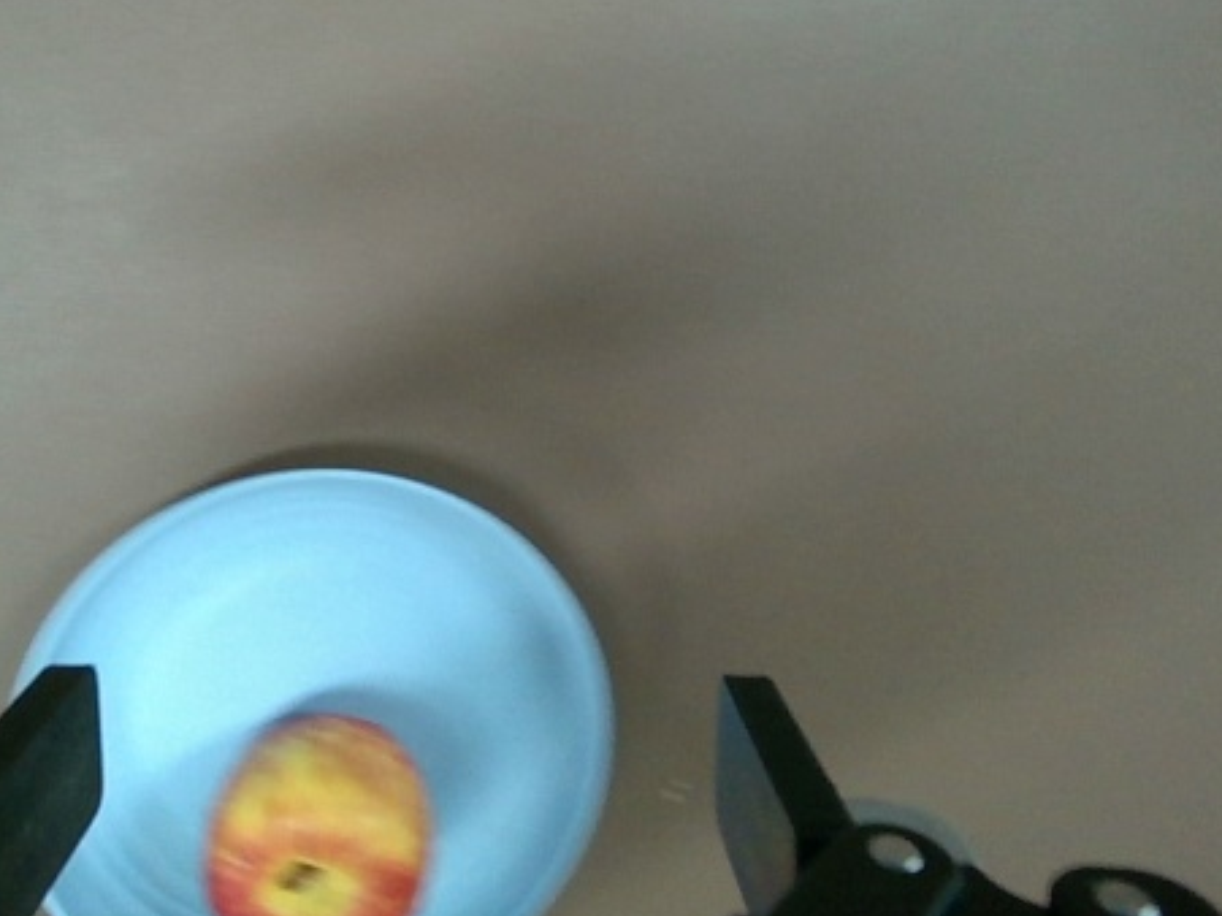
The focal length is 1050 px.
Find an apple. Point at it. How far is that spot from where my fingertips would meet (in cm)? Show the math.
Where the fingertips would meet: pixel (411, 736), depth ~ 16.4 cm
Apple: pixel (318, 844), depth ~ 31.9 cm
Forward = object depth - fingertip depth = 31.9 - 16.4 = 15.5 cm
Right of the fingertips ~ -3.8 cm
Down from the fingertips ~ 9.2 cm
Distance = sqrt(forward**2 + right**2 + down**2) = sqrt(15.5**2 + (-3.8)**2 + 9.2**2) = 18.4 cm
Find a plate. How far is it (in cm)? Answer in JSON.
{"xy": [337, 584], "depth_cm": 37.1}
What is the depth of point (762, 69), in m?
0.379
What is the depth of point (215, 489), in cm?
34.6
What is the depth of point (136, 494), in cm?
36.0
